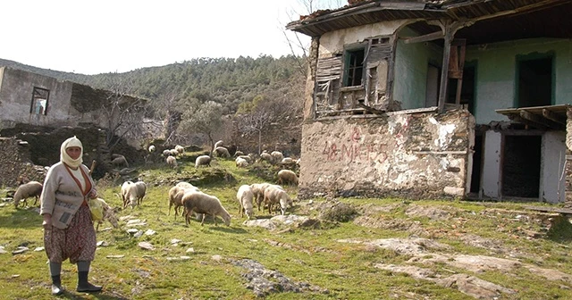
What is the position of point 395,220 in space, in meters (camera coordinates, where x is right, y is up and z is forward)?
(2.63, -1.71, 11.95)

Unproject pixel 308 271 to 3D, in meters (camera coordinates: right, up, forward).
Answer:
(0.34, -1.82, 7.42)

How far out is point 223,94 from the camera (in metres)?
58.1

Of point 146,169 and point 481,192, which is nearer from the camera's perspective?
point 481,192

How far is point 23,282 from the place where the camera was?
5.98 metres

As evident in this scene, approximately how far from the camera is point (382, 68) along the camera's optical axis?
1593 centimetres

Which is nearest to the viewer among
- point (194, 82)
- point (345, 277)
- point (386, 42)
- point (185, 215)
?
point (345, 277)

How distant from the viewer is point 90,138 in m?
25.8

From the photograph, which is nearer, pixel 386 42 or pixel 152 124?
pixel 386 42

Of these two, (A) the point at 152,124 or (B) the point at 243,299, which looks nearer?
(B) the point at 243,299

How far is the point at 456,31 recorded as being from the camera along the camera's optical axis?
15273 millimetres

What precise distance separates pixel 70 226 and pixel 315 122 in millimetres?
12393

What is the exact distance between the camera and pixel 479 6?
13.8 m

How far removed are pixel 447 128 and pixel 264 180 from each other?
10.1 metres

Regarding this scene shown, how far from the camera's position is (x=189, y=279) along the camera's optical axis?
21.1 ft

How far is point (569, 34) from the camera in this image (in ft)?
51.3

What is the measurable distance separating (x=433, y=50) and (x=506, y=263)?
11597mm

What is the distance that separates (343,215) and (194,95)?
43564 mm

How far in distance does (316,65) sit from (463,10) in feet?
18.1

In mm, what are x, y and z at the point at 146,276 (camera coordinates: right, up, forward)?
(-1787, -1616, 6355)

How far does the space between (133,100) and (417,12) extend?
20397mm

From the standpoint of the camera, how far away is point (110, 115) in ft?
95.7

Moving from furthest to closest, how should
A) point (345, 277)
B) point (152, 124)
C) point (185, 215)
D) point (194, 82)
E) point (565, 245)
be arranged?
point (194, 82)
point (152, 124)
point (185, 215)
point (565, 245)
point (345, 277)
